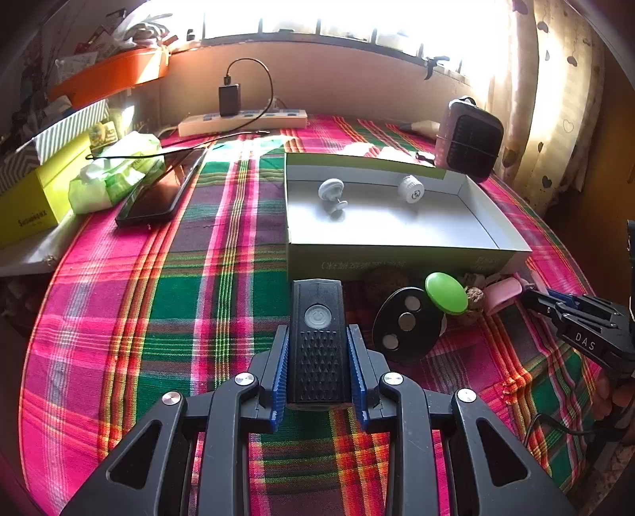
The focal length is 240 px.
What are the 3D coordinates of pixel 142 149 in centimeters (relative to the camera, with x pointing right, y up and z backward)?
(-23.3, 16.0, -23.5)

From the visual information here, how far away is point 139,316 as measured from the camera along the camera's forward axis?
0.442 feet

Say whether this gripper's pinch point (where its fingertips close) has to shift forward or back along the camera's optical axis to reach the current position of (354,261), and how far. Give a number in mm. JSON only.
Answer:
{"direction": "forward", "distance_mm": 25}

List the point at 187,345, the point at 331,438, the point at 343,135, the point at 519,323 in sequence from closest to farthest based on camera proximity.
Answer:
the point at 331,438 < the point at 187,345 < the point at 519,323 < the point at 343,135

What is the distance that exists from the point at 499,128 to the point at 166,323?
48.8 cm

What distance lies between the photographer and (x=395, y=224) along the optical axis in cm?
22.5

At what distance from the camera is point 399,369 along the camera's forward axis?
133 mm

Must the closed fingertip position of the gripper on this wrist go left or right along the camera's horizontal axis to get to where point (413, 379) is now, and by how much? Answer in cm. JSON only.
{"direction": "right", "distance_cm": 5.8}

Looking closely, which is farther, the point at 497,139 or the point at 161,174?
the point at 497,139

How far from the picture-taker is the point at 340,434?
0.106m

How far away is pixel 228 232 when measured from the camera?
0.645 feet

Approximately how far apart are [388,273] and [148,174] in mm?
308

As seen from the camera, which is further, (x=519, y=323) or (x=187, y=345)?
(x=519, y=323)

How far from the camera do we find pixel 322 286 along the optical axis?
4.84 inches

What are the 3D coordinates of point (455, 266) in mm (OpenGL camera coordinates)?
(109, 2, -173)

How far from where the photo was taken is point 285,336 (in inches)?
4.21

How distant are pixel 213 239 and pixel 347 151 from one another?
251 mm

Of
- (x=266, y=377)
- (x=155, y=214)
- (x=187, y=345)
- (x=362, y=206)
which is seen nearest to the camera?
(x=266, y=377)

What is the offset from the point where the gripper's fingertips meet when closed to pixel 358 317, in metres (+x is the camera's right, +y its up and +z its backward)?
(0.026, 0.004, -0.025)

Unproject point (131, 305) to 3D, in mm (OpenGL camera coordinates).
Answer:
(-135, -26, -139)

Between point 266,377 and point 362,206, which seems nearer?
point 266,377

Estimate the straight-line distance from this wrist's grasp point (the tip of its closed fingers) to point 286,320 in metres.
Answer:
0.027

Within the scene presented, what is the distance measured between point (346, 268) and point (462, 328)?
9.9cm

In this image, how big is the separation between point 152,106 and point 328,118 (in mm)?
422

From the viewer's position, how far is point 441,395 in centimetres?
7.0

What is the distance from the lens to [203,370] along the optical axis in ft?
0.396

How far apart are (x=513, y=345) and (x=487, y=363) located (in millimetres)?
40
